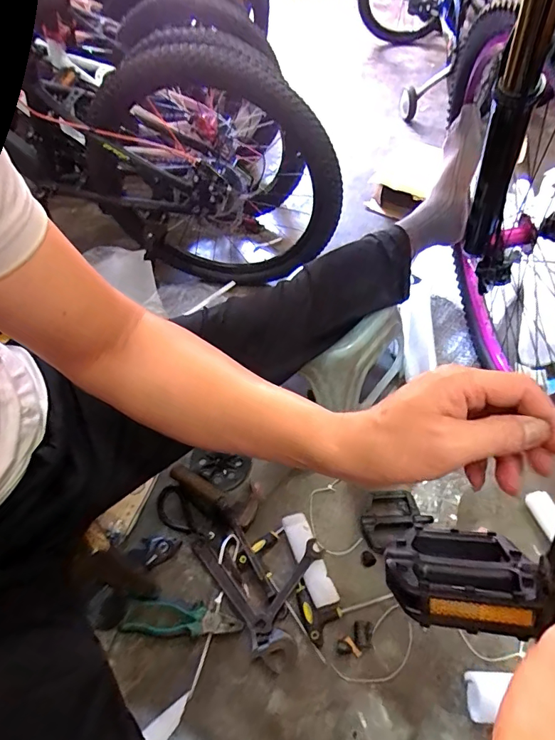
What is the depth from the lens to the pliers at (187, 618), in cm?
70.4
